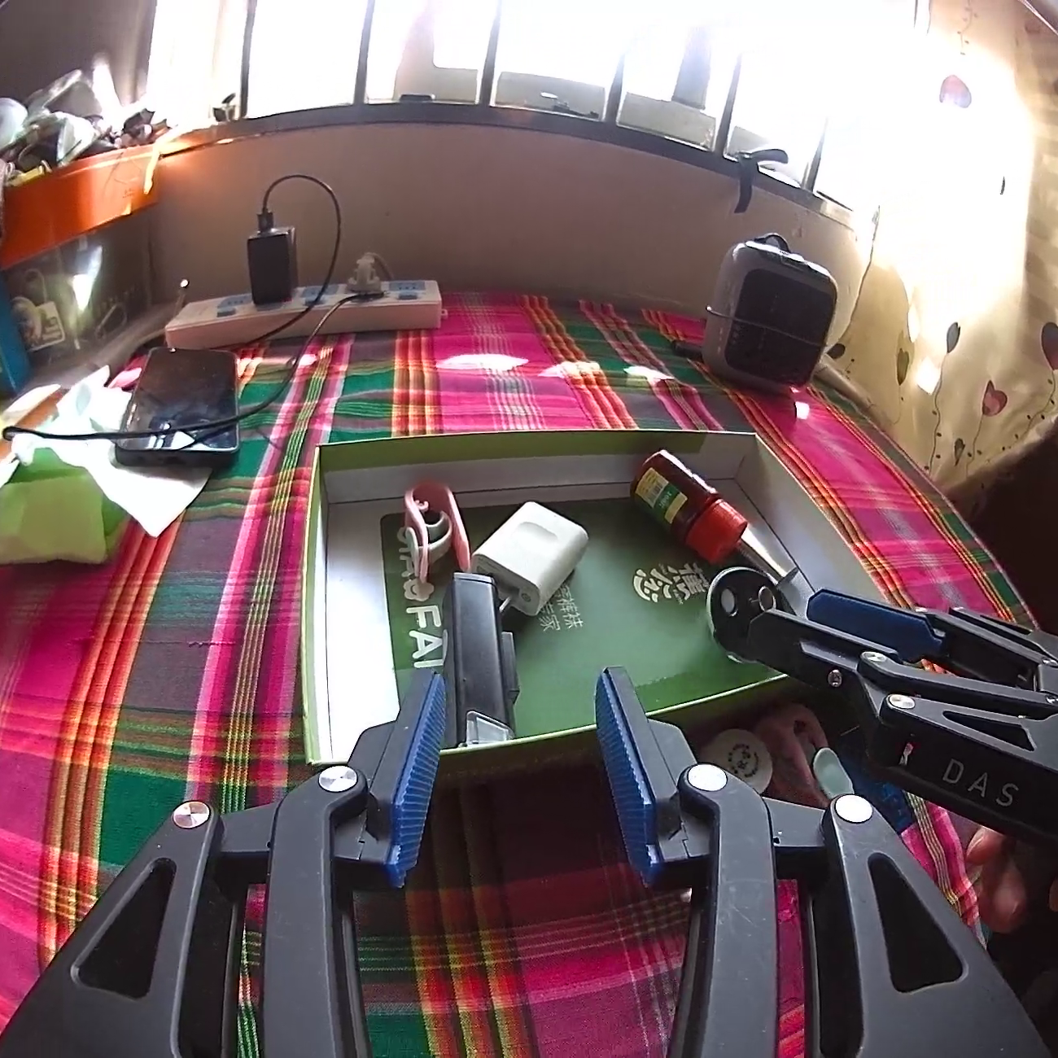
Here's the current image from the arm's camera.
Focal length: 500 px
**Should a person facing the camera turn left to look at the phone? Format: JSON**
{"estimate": "no"}

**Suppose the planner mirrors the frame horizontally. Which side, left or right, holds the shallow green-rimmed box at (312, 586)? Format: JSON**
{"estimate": "right"}

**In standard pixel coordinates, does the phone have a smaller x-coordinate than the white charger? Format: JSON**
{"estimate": "yes"}

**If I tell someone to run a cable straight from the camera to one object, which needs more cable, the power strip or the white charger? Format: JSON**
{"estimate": "the power strip"}

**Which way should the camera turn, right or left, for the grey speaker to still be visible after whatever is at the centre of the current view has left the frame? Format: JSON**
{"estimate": "right"}

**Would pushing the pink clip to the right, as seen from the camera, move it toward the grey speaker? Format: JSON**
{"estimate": "yes"}

